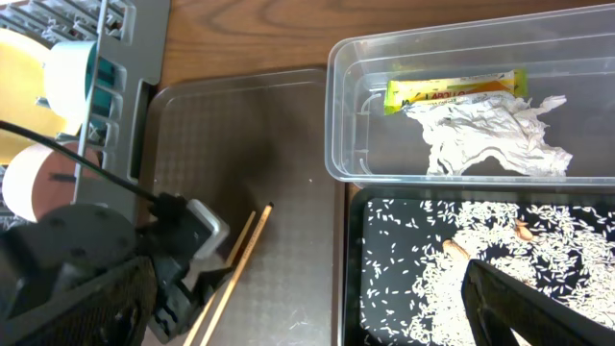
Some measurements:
Input: What forward distance along the tool axis separates the fingertips from the black tray located at column 522, row 197?
Output: Estimated 19.9 centimeters.
Input: How far to the side of the end effector does the black tray located at column 522, row 197 lie?
Output: Around 21.5 centimeters to the right.
